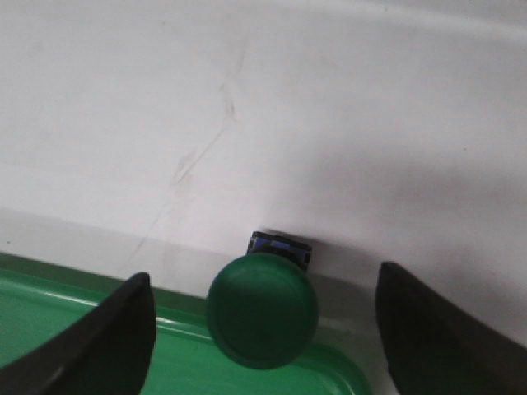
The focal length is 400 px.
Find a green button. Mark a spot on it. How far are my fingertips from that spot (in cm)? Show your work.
Where the fingertips would meet: at (271, 299), depth ~ 11.7 cm
Green button: at (262, 310), depth ~ 14.0 cm
Forward = object depth - fingertip depth = 14.0 - 11.7 = 2.3 cm
Right of the fingertips ~ -0.3 cm
Down from the fingertips ~ 1.0 cm
Straight-line distance = sqrt(forward**2 + right**2 + down**2) = sqrt(2.3**2 + (-0.3)**2 + 1.0**2) = 2.5 cm
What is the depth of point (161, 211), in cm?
22.1
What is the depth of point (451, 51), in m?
0.211
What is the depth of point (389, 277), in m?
0.104
